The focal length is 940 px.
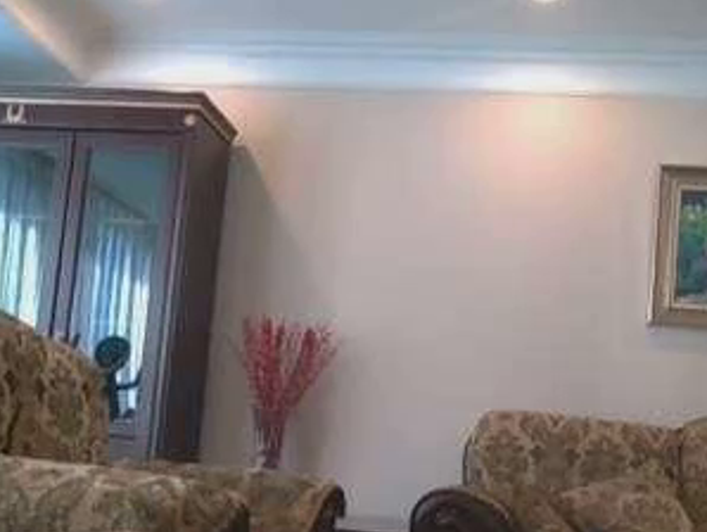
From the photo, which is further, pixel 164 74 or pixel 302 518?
pixel 164 74

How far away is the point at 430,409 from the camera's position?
140.18 inches

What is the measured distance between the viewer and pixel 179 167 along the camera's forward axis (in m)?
3.54

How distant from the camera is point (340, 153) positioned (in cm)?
386.9

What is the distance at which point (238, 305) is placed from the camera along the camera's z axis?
12.472 ft

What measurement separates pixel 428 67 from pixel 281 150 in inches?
26.85

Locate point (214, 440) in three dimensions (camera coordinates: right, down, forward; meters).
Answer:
(-0.547, 0.693, 3.687)

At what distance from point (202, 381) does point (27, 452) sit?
1.82 meters

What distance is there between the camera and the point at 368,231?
3773mm

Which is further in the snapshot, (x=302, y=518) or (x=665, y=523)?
(x=665, y=523)

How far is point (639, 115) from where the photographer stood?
12.063 ft

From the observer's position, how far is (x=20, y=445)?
75.03 inches

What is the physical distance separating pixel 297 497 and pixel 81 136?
77.90 inches

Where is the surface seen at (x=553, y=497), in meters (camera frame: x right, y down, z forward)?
(0.663, 0.766, 2.998)

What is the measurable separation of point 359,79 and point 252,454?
157.2cm

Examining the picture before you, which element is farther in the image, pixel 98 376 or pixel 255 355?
pixel 255 355

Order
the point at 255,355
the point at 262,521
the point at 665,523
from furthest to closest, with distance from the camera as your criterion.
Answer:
the point at 255,355, the point at 665,523, the point at 262,521

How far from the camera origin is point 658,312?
3480mm

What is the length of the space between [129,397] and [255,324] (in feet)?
1.73

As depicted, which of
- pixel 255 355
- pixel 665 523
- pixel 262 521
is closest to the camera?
pixel 262 521

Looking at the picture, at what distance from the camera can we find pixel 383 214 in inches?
148.75

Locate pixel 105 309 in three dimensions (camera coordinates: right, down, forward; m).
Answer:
(-0.908, 0.170, 3.513)

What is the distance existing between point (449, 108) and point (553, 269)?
781 mm
